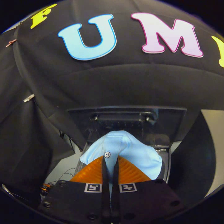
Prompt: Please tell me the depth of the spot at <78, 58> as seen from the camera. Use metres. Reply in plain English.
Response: The depth is 0.487 metres.

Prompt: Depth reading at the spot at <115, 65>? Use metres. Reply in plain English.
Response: Roughly 0.489 metres from the viewpoint.

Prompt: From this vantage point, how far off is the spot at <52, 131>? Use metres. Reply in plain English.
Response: Around 0.906 metres.

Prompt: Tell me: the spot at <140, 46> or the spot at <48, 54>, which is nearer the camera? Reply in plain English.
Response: The spot at <140, 46> is closer to the camera.

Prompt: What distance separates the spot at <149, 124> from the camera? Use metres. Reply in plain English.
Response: Around 0.287 metres.

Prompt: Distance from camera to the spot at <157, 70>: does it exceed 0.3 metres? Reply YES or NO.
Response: YES

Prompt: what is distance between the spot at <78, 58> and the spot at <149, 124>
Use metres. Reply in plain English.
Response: roughly 0.535 metres

